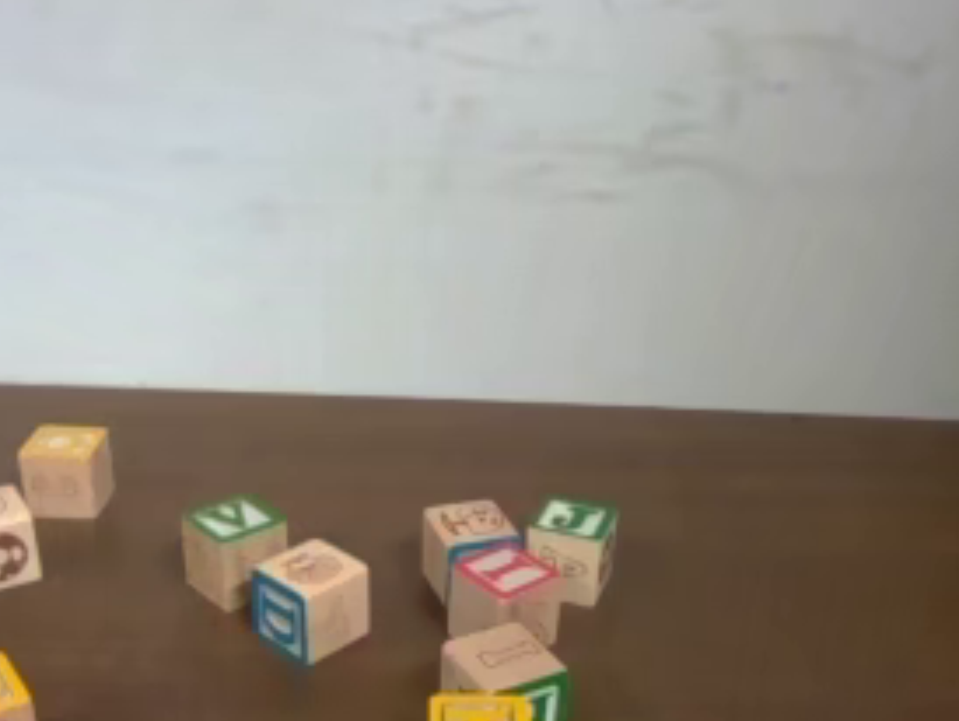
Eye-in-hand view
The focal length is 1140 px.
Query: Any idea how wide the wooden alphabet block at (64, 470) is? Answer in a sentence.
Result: From the image, the width of the wooden alphabet block at (64, 470) is estimated at 36 millimetres.
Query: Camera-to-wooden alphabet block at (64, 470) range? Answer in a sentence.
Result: The distance between the lens and the wooden alphabet block at (64, 470) is 484 millimetres.
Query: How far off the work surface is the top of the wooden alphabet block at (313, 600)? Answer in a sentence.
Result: The top of the wooden alphabet block at (313, 600) is 31 millimetres above the work surface.
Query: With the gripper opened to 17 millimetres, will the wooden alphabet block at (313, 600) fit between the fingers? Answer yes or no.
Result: no
